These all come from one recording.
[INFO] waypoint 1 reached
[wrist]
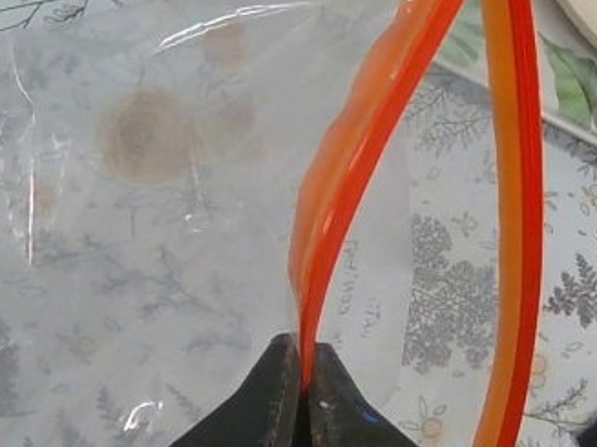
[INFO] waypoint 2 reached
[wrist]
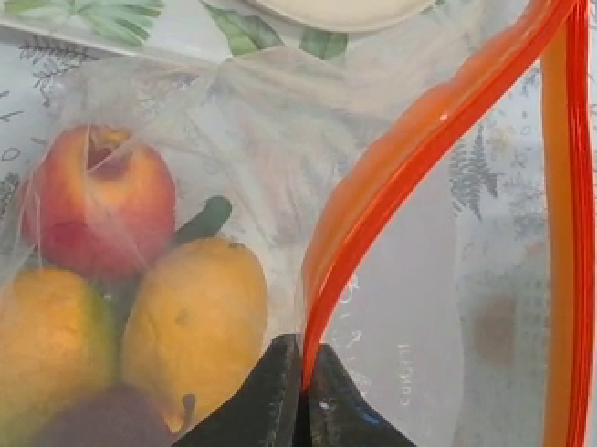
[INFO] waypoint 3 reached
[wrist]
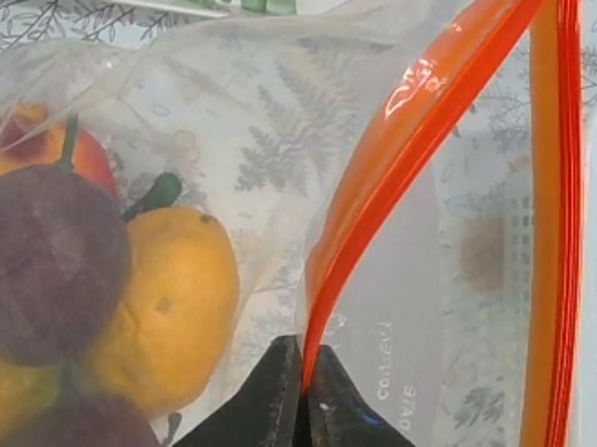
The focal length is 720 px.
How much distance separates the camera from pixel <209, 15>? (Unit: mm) 350
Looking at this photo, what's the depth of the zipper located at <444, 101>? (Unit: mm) 127
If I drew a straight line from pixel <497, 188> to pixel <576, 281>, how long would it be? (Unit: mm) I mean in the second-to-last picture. 297
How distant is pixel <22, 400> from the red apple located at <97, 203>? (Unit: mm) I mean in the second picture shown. 81
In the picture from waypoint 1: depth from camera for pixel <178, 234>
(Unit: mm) 315
